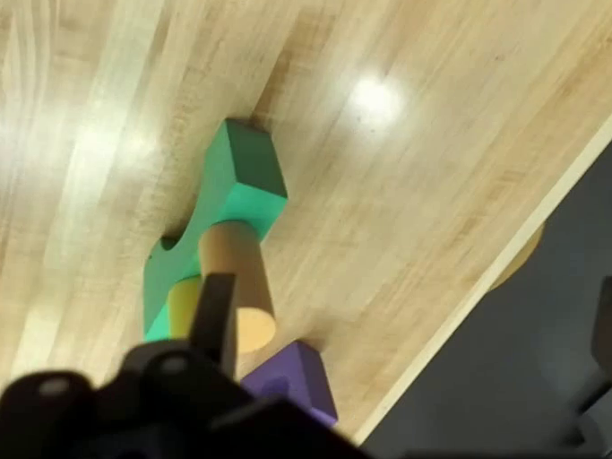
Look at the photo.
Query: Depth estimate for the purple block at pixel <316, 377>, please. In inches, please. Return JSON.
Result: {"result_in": 23}
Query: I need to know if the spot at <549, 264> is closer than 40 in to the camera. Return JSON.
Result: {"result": false}
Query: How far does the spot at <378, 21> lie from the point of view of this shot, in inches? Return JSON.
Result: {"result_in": 17}
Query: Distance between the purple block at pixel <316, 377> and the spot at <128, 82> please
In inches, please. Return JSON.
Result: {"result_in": 12}
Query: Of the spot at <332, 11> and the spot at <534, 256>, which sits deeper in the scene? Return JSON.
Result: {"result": "spot at <534, 256>"}
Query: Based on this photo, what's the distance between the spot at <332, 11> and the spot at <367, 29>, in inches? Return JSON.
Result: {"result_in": 1}
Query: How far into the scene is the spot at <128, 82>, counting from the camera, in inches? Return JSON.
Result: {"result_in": 17}
